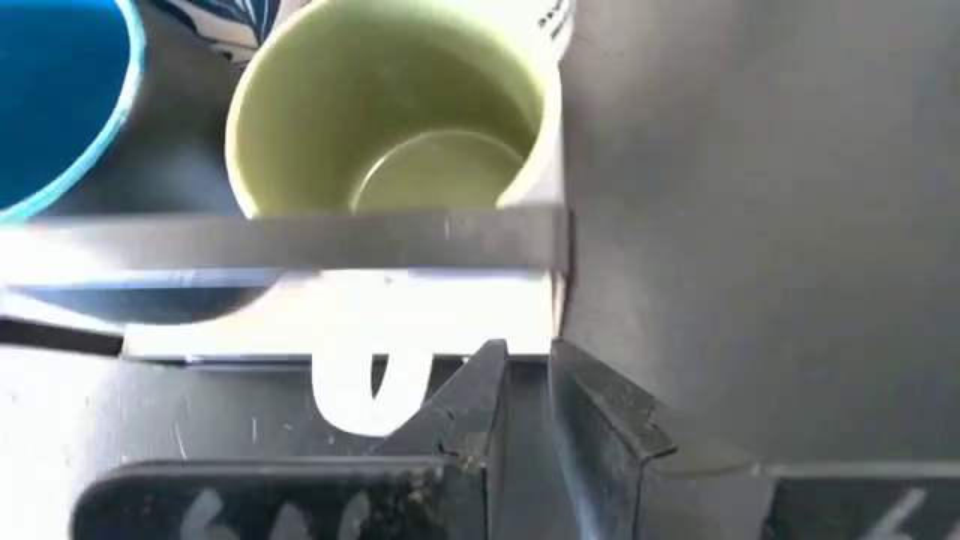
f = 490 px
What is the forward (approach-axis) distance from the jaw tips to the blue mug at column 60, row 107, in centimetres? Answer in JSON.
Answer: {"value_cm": 7.2}
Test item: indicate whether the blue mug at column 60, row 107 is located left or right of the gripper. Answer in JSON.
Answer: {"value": "left"}
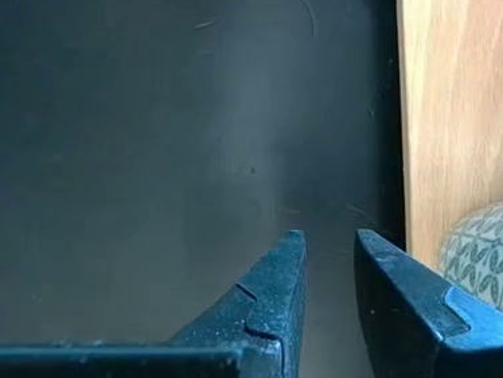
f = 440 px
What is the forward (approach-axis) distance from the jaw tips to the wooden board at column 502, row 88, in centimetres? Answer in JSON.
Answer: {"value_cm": 11.8}
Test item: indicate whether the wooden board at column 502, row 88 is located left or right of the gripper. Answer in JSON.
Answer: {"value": "right"}
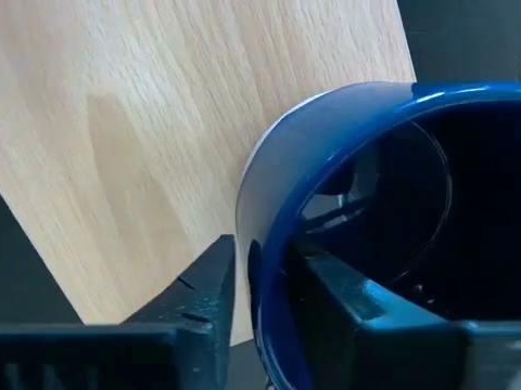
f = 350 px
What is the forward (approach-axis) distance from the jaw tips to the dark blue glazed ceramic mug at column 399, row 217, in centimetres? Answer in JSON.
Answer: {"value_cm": 6.0}
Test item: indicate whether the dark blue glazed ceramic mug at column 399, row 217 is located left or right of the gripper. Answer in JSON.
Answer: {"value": "right"}
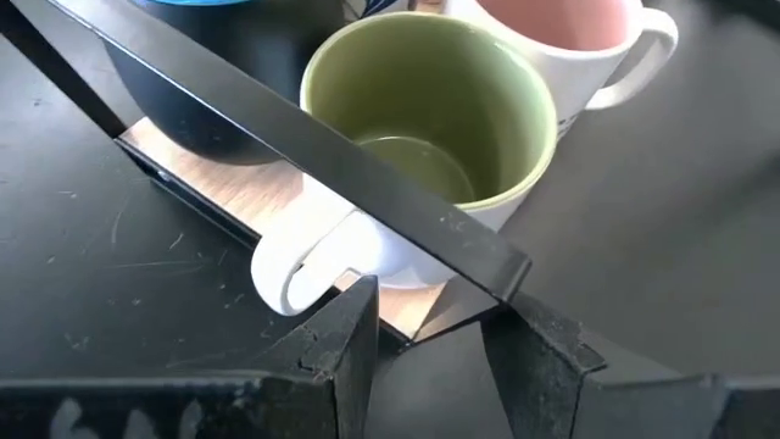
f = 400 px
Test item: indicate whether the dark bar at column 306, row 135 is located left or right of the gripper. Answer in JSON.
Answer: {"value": "left"}
